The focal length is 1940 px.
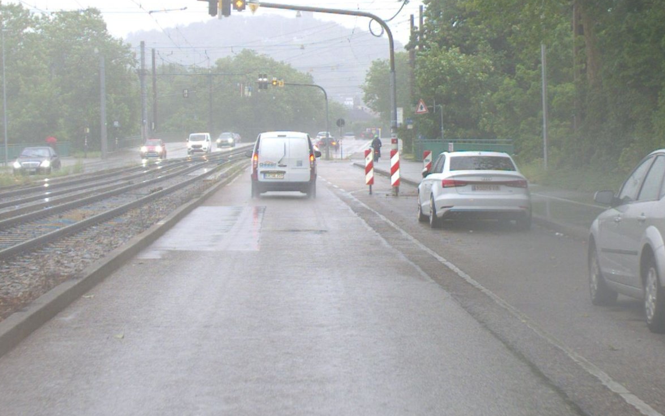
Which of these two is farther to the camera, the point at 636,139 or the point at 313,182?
the point at 313,182

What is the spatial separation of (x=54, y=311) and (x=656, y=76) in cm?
3136

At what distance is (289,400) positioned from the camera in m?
11.2

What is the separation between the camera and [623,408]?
37.5ft

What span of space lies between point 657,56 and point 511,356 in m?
31.1

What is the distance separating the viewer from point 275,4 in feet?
192

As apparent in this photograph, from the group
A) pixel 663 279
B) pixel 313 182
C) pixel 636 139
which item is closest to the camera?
pixel 663 279

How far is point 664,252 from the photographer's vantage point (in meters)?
15.8

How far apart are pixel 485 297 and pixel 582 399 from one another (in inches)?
285

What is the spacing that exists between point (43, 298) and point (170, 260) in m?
7.38

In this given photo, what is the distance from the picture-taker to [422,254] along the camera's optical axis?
26.4m

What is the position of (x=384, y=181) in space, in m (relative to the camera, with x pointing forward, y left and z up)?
(57.00, -1.54, 0.78)

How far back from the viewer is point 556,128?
239 feet

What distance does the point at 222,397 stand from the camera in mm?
11495

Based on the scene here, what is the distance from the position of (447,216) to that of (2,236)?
828 centimetres

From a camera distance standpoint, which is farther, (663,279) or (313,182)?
(313,182)

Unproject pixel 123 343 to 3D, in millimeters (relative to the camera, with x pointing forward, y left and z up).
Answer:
(14433, 1560, -1003)

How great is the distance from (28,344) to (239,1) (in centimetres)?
4494

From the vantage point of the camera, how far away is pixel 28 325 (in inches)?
574

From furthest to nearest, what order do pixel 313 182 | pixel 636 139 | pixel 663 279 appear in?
pixel 313 182 > pixel 636 139 > pixel 663 279

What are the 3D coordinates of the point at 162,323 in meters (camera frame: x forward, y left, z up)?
(15.87, 1.39, -0.94)

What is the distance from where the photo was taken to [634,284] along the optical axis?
17.1m
